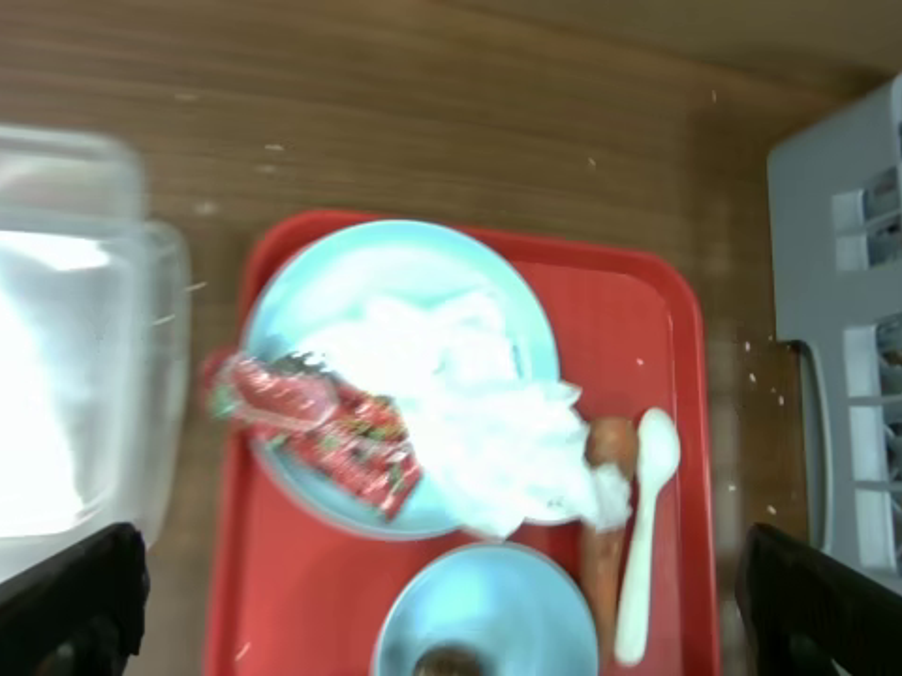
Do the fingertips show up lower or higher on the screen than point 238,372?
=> The fingertips are lower in the picture.
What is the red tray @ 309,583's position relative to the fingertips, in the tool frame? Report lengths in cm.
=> Move 7.6 centimeters left, 19.9 centimeters down and 17.3 centimeters forward.
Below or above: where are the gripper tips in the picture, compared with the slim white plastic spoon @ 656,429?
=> In the picture, the gripper tips are below the slim white plastic spoon @ 656,429.
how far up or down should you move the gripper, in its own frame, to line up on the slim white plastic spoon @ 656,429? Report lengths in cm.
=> The up/down move of the end effector in its own frame that lines it up with the slim white plastic spoon @ 656,429 is 15.8 centimeters down.
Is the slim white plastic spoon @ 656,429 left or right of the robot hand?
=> It's right for the slim white plastic spoon @ 656,429.
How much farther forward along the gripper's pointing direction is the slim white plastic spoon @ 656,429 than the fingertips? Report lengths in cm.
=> About 26.5 centimeters along the axis.
